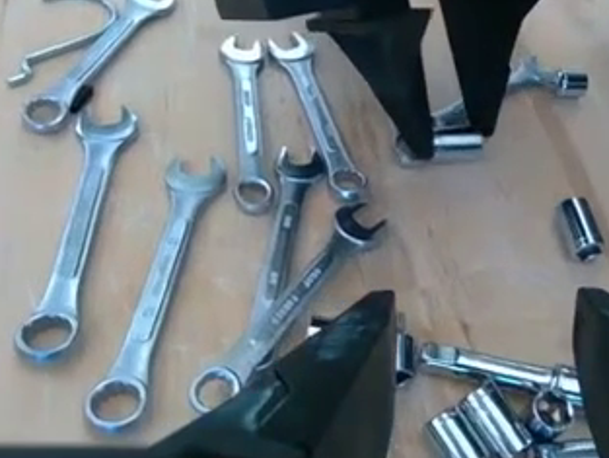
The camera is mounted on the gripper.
distance from camera to point [154, 283]?
Options: 25 cm | 14 cm | 44 cm
Answer: 25 cm
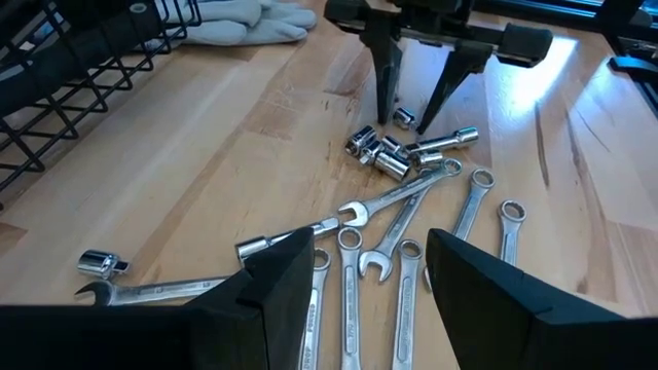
distance from camera to point [65, 229]?
Options: 22 cm | 43 cm
Answer: 22 cm
